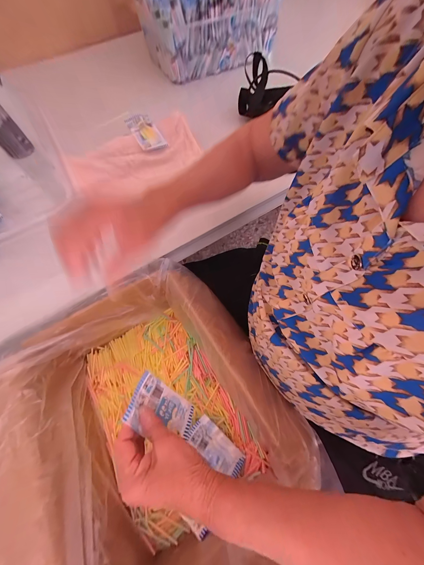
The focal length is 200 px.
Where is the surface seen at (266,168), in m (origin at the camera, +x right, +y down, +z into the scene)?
(0.090, -0.190, 0.338)

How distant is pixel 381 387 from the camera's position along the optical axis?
183 mm

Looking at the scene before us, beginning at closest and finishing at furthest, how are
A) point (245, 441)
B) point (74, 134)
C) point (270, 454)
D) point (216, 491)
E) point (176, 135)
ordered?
1. point (216, 491)
2. point (270, 454)
3. point (245, 441)
4. point (176, 135)
5. point (74, 134)

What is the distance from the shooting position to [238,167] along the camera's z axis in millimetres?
325

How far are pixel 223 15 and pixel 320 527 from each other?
3.369ft

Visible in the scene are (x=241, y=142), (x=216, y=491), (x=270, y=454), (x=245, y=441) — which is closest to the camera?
(x=216, y=491)

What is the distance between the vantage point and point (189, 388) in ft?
1.384

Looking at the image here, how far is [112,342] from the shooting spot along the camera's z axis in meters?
0.479

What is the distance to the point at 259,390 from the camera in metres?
0.303

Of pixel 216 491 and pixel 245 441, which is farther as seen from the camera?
pixel 245 441

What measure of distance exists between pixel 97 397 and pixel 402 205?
0.544 meters

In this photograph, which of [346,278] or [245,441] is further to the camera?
[245,441]

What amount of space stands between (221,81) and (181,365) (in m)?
0.925

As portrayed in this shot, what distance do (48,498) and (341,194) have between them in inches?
17.23

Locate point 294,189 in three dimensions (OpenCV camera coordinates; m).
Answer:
(0.116, -0.129, 0.283)

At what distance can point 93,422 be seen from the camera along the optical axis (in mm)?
383

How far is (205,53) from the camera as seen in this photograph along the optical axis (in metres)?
0.623

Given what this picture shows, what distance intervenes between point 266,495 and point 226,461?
0.205m

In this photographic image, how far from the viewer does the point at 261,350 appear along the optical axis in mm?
316

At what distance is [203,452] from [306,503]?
0.228 metres

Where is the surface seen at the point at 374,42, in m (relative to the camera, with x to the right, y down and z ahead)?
(0.129, -0.191, 0.161)

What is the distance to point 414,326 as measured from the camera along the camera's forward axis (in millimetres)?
153

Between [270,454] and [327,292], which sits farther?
[270,454]
